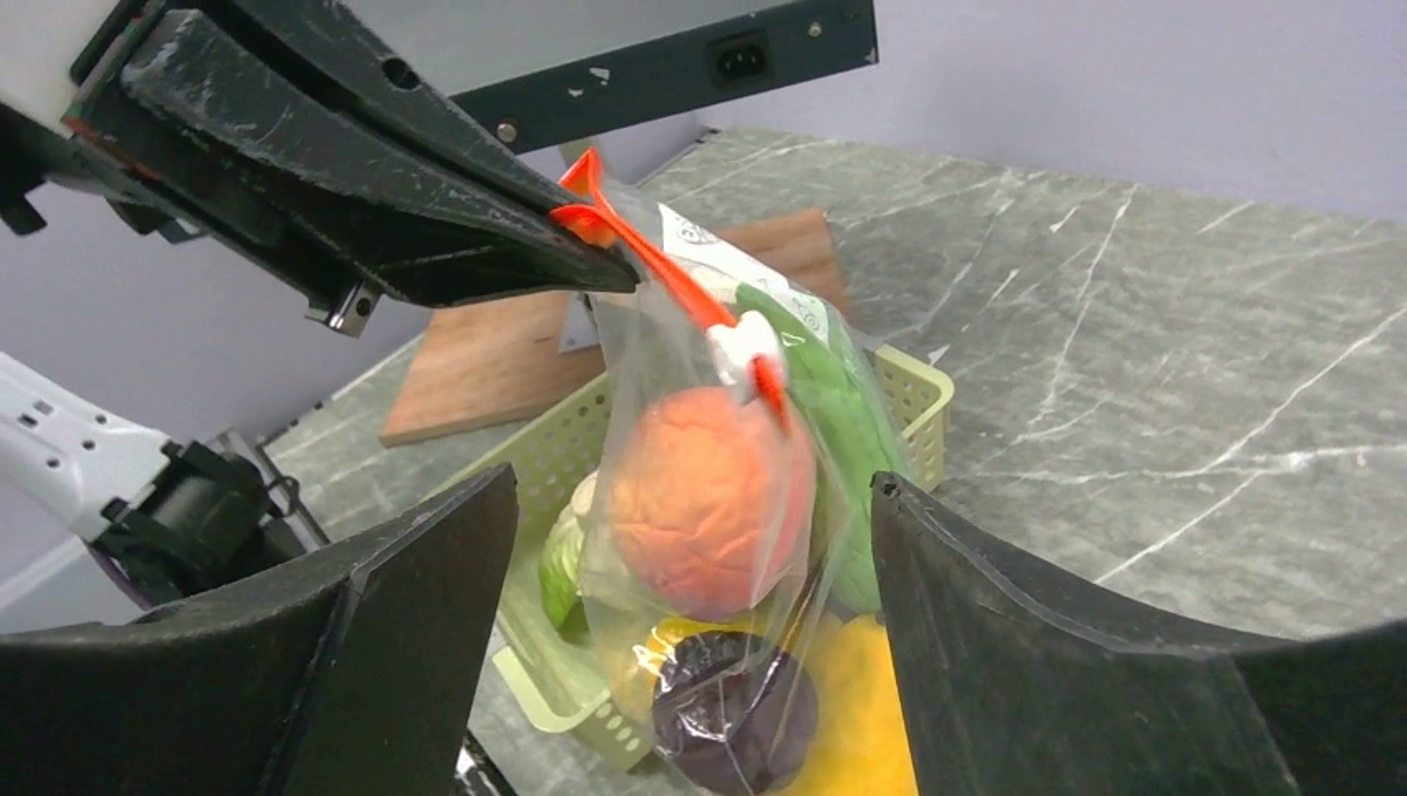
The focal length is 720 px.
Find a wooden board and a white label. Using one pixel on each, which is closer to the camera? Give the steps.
Wooden board: at (490, 373), depth ≈ 68.7 cm
White label: at (691, 244), depth ≈ 22.1 cm
Depths: 22.1 < 68.7
Answer: white label
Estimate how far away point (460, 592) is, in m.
0.117
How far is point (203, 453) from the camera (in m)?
0.459
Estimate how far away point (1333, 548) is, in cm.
38.2
